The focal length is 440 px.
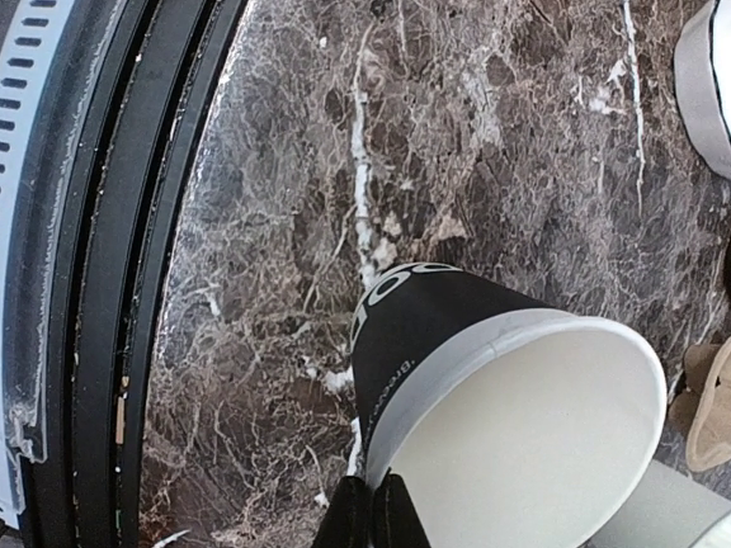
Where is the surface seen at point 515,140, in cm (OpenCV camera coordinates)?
(7.6, -6.8, 20.4)

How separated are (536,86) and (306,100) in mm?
118

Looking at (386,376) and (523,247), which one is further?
(523,247)

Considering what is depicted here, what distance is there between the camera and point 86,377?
188 millimetres

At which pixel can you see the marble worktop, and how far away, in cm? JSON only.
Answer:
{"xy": [292, 195], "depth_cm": 19.1}

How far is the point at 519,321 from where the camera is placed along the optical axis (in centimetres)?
9.0

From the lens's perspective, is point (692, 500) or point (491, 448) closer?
point (491, 448)

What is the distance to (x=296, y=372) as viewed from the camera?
20.5 centimetres

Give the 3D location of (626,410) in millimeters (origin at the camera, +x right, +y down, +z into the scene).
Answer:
(76, 40, 107)

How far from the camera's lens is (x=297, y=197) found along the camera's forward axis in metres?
0.191

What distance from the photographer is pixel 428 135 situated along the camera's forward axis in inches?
7.72

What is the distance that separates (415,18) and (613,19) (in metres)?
0.129

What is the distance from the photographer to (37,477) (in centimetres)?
18.9

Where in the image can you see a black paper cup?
(484,373)

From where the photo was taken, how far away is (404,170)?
19.7 cm

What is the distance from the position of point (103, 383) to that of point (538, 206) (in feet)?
0.795

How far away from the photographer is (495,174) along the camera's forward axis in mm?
205
